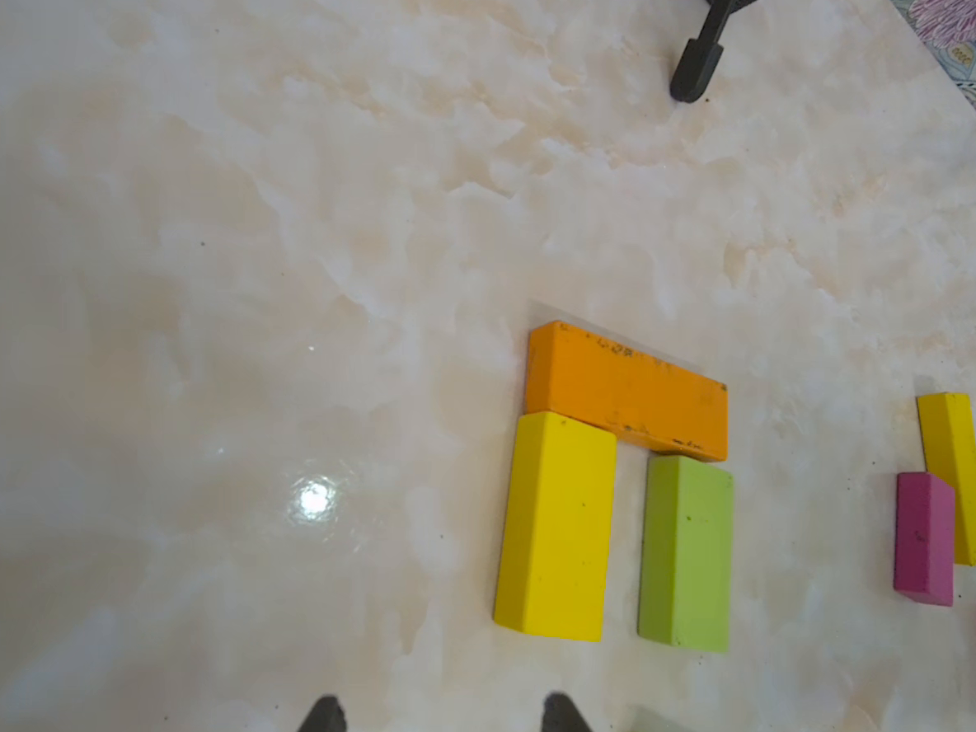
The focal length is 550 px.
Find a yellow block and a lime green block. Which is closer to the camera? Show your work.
Yellow block: pixel (561, 474), depth ≈ 16.5 cm
Lime green block: pixel (687, 539), depth ≈ 18.9 cm
Depths: 16.5 < 18.9
Answer: yellow block
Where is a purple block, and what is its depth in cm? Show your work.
Pixel: (924, 501)
Endpoints: (923, 602), (927, 473)
Size in the image = √((927 − 923)² + (602 − 473)²) = 129 px
True size ≈ 6.2 cm
Depth = focal length × true size ÷ size in the image = 550 × 6.2 ÷ 129 = 26.4 cm
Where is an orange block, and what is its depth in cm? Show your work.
Pixel: (594, 381)
Endpoints: (616, 434), (641, 352)
Size in the image = √((641 − 616)² + (434 − 352)²) = 86 px
True size ≈ 2.9 cm
Depth = focal length × true size ÷ size in the image = 550 × 2.9 ÷ 86 = 18.5 cm
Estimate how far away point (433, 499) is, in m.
0.16
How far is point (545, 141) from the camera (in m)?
0.20
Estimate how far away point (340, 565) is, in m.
0.14
